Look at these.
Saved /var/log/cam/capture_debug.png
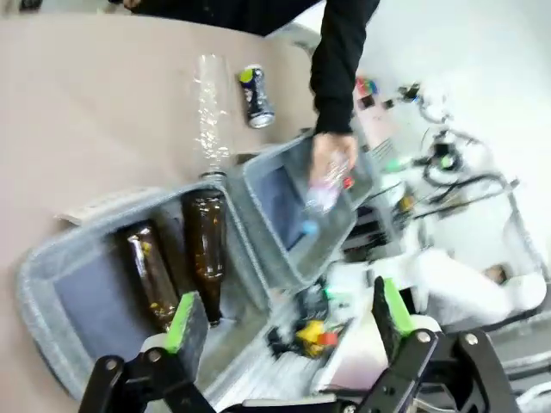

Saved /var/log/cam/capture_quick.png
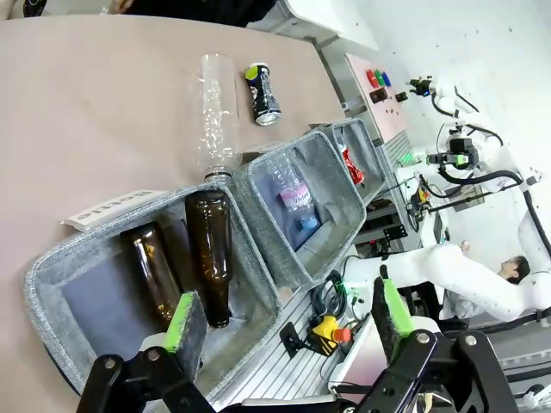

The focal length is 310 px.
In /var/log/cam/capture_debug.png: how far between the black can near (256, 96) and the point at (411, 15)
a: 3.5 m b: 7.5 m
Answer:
a
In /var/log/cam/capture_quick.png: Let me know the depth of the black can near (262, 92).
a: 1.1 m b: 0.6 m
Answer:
b
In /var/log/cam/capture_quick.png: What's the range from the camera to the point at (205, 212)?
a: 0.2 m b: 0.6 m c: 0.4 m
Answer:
c
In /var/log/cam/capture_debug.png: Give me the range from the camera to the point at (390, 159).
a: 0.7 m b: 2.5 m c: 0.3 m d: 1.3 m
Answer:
b
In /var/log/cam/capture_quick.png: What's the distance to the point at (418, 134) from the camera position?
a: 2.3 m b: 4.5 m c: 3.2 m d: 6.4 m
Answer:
c
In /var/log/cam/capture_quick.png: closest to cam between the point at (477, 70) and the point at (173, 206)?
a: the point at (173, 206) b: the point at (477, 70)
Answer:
a
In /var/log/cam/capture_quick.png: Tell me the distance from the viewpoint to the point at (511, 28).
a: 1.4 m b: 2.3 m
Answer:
b
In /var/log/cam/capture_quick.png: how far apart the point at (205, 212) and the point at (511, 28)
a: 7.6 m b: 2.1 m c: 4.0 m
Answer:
c
